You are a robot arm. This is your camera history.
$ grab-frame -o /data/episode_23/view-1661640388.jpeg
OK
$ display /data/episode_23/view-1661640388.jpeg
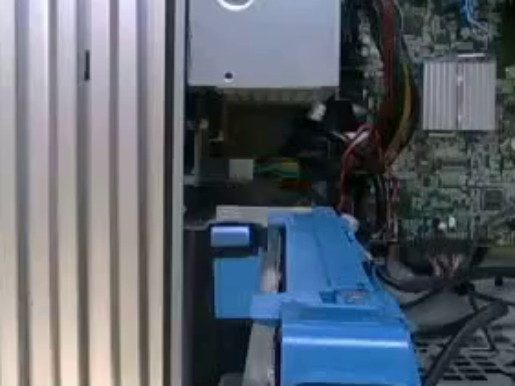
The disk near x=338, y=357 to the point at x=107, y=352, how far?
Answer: approximately 15.5 in
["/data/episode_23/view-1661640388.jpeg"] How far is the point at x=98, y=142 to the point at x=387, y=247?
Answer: approximately 7.7 in
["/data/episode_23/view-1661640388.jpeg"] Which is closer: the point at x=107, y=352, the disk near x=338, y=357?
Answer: the disk near x=338, y=357
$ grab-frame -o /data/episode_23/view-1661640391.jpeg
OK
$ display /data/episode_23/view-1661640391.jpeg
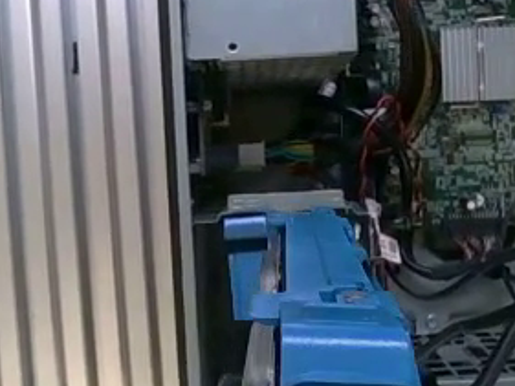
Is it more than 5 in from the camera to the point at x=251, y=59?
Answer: yes
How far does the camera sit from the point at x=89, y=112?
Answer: approximately 17.1 in
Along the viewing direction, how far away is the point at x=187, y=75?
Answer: approximately 11.2 in
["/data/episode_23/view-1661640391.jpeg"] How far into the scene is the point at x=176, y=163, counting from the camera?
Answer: approximately 10.4 in
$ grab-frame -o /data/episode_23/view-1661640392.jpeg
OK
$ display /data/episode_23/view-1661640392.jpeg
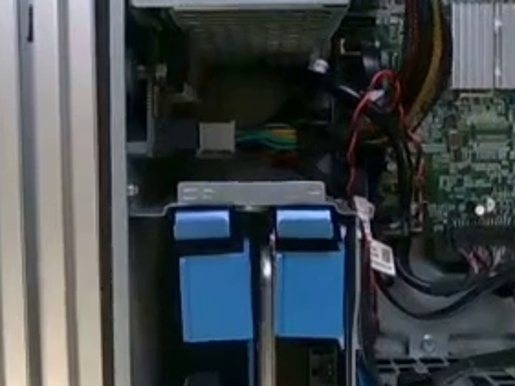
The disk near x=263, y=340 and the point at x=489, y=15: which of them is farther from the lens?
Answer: the point at x=489, y=15
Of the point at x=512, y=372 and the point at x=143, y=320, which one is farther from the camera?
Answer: the point at x=512, y=372
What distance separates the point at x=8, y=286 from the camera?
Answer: approximately 14.9 in
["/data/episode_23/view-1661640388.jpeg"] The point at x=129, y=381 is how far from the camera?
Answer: approximately 18.7 in
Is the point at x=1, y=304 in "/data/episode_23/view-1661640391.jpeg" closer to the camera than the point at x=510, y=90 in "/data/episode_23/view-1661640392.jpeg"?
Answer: no
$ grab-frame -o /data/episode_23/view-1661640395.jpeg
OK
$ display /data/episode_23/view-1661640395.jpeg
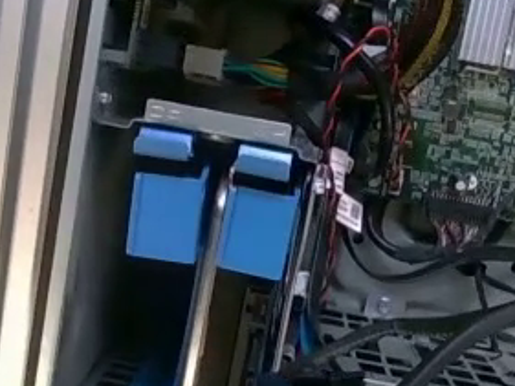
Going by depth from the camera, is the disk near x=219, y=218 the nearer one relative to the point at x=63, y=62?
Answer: yes
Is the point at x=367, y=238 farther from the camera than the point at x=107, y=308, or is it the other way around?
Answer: the point at x=367, y=238
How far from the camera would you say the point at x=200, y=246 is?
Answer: approximately 9.0 in
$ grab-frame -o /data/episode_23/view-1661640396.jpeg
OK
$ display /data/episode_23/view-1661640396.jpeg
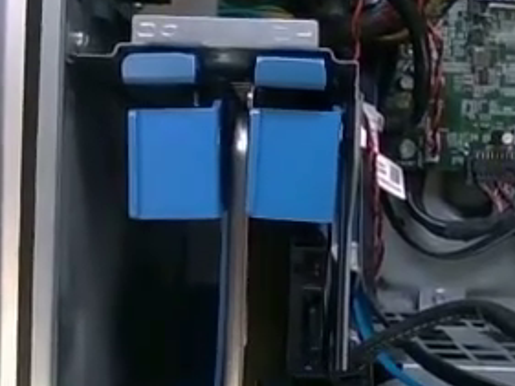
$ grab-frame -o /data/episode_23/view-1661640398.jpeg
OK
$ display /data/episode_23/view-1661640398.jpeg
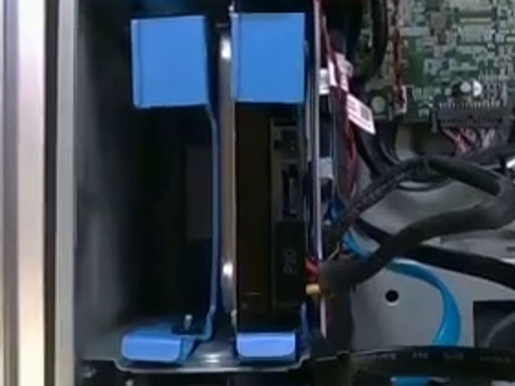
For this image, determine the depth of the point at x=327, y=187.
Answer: approximately 10.1 in
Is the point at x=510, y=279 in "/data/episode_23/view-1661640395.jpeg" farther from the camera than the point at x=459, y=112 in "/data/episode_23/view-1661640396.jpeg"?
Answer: yes
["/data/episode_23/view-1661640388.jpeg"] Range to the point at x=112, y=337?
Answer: approximately 18.6 in
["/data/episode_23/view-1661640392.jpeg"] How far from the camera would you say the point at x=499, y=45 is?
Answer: approximately 13.6 in
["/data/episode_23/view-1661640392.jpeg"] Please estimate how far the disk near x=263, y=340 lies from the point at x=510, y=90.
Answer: approximately 7.8 in
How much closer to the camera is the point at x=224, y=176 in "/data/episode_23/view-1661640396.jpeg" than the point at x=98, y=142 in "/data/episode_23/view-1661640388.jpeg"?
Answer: 11.5 in
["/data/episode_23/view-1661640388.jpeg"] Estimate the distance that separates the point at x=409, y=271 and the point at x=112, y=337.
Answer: approximately 7.7 in
